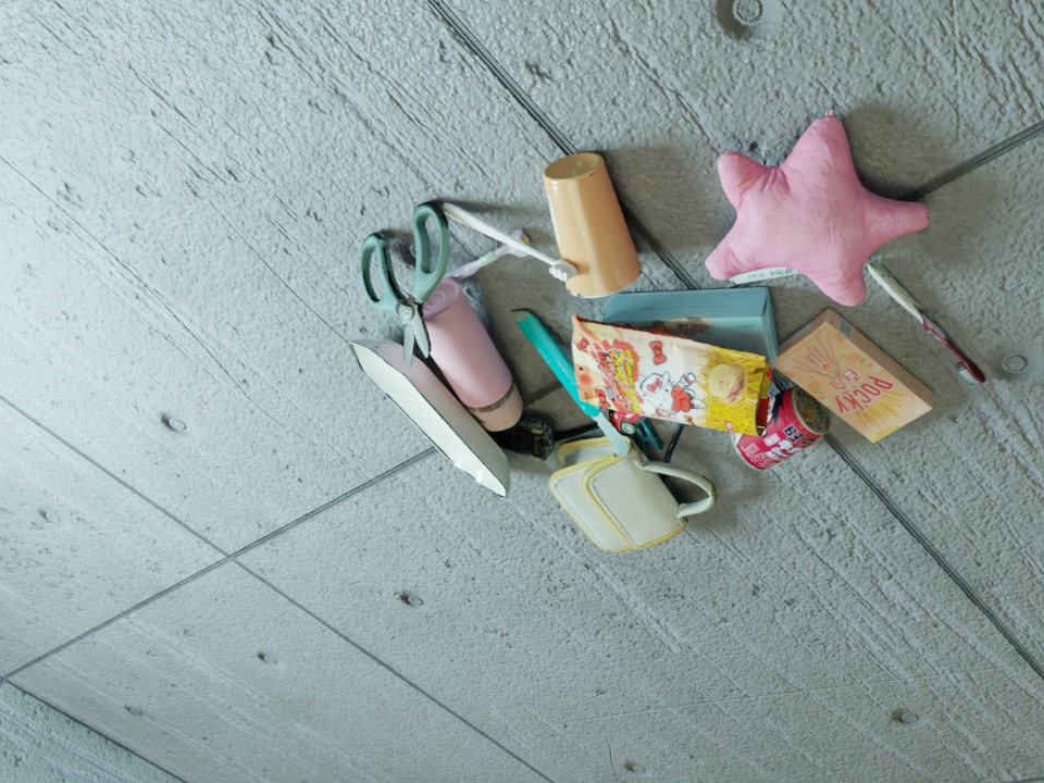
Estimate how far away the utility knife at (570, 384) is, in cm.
112.1
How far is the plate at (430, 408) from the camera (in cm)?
118.8
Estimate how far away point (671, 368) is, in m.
0.982
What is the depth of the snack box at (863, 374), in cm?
104.9
